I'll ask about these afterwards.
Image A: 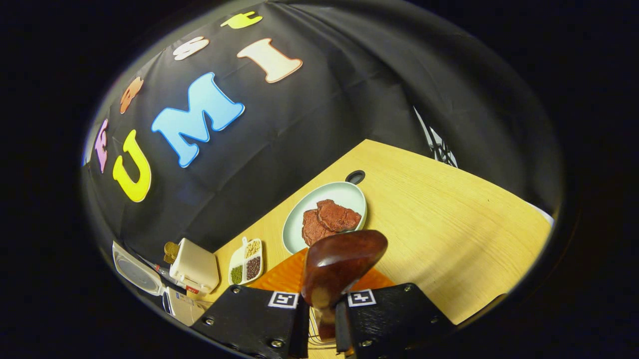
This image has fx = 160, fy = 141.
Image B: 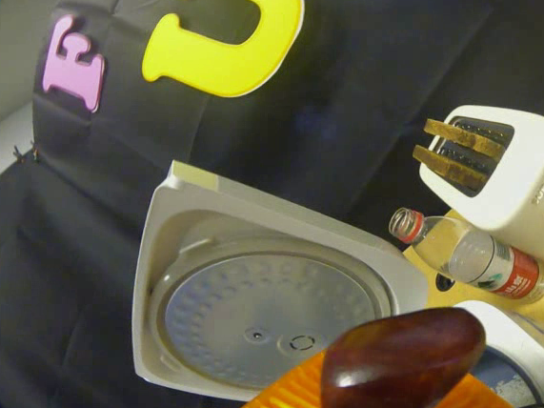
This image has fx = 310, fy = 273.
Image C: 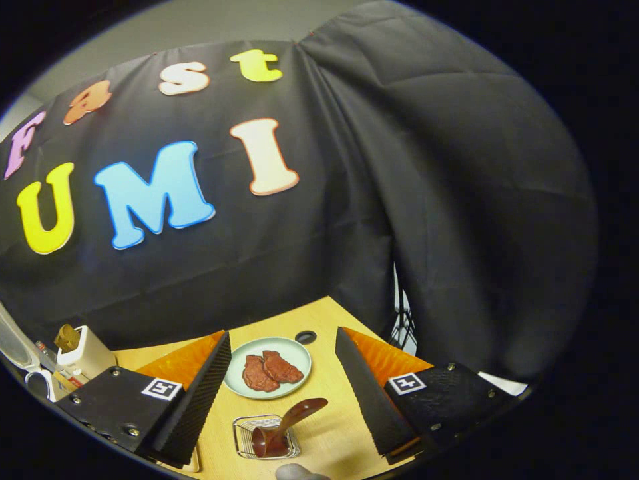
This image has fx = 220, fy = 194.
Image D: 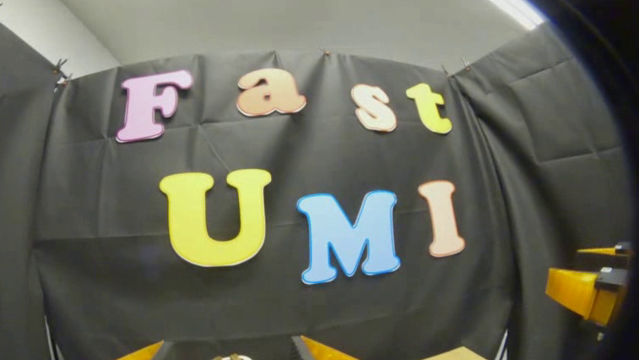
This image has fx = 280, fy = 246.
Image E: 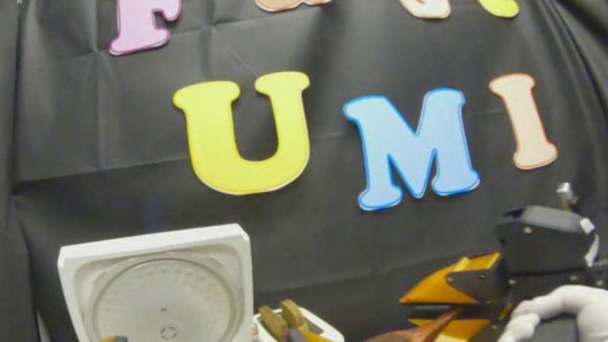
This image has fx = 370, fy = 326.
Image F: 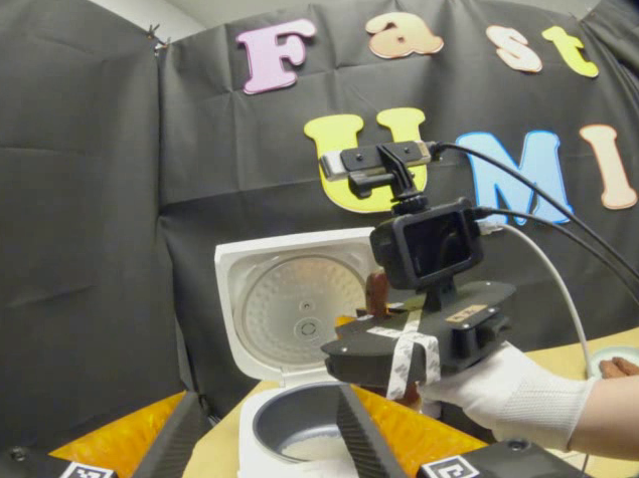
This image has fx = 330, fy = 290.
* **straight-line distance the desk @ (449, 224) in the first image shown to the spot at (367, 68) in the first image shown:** 64.6 cm
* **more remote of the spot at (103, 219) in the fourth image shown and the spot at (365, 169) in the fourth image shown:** The spot at (365, 169) in the fourth image shown
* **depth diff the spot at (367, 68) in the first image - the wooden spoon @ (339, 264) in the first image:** 40.5 cm
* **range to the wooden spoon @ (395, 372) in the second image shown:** 5.0 cm
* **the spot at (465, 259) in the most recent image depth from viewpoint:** 23.6 cm
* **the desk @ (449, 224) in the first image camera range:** 17.2 cm
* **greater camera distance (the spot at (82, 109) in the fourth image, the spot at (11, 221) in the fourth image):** The spot at (82, 109) in the fourth image
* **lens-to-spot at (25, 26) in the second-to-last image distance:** 84.0 cm
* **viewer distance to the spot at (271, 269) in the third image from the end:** 77.9 cm
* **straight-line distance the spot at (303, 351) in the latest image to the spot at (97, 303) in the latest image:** 58.5 cm
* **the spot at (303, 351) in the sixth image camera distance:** 51.5 cm
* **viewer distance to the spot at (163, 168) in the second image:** 69.0 cm
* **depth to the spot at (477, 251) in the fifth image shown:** 92.9 cm
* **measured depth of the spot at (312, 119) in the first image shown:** 53.7 cm
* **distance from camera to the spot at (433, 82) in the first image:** 31.6 cm
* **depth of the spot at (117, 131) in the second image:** 68.1 cm
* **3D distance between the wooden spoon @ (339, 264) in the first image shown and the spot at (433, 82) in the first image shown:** 59.4 cm
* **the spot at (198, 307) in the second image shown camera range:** 20.6 cm
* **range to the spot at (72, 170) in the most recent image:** 65.0 cm
